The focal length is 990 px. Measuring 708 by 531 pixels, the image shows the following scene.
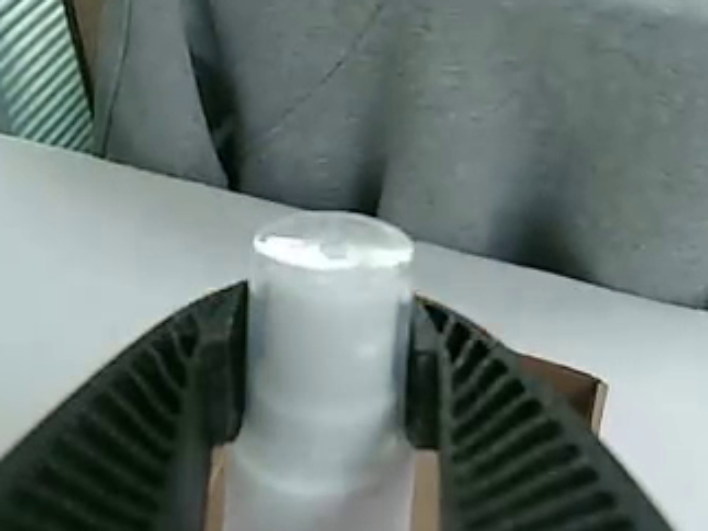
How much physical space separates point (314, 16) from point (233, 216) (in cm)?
19.7

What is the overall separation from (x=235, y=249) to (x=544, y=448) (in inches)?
21.80

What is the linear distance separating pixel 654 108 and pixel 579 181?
0.215 feet

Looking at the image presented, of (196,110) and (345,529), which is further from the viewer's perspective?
(196,110)

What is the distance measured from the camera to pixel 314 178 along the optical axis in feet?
1.975

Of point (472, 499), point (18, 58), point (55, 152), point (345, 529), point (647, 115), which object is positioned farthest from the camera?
point (18, 58)

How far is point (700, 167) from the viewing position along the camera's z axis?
1.682ft

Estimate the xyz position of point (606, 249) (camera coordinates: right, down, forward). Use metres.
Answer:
(0.147, -0.010, 0.575)

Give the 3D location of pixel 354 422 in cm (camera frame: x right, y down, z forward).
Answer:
(0.0, 2.1, 13.6)

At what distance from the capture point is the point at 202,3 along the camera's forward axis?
1.808 ft

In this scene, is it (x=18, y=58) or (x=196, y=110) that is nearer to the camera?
(x=196, y=110)

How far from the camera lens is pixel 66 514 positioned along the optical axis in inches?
3.77

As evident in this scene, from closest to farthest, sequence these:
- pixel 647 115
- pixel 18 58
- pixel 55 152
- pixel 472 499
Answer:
pixel 472 499 < pixel 647 115 < pixel 55 152 < pixel 18 58

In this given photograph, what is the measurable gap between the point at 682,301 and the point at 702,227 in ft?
0.216

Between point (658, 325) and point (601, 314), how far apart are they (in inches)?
1.32

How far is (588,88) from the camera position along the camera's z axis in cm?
49.4

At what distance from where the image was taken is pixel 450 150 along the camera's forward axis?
54.1cm

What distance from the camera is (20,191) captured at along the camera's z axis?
2.300 ft

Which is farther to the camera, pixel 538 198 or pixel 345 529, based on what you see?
pixel 538 198

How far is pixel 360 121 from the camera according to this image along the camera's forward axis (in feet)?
1.812

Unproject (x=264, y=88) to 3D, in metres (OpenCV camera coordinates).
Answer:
(-0.052, -0.102, 0.568)

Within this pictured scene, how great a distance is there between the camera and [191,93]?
23.27 inches

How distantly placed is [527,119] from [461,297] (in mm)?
132
